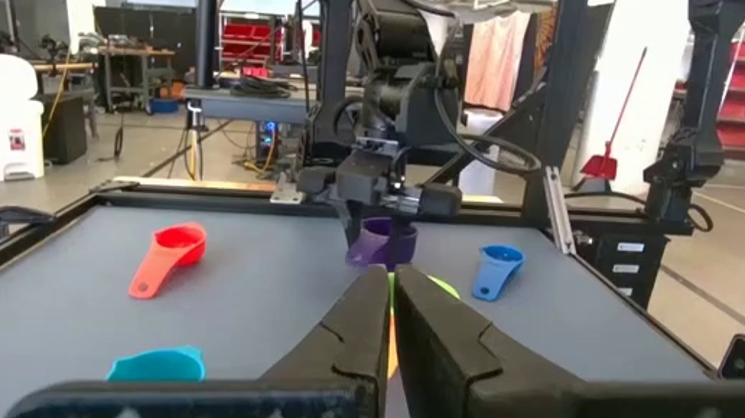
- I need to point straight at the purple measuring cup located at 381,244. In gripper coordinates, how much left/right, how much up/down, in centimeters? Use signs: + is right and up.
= 2.6, -17.4
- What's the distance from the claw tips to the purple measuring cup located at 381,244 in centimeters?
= 43.4
